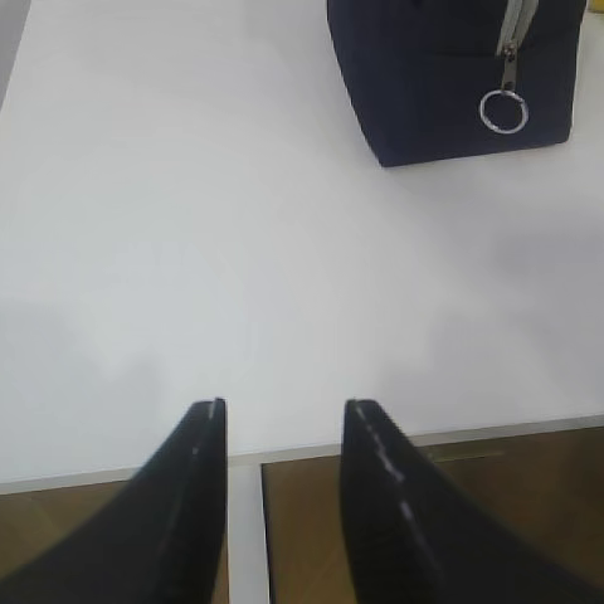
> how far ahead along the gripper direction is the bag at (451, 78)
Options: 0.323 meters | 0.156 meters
0.323 meters
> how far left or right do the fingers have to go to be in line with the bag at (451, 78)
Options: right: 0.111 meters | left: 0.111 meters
right: 0.111 meters
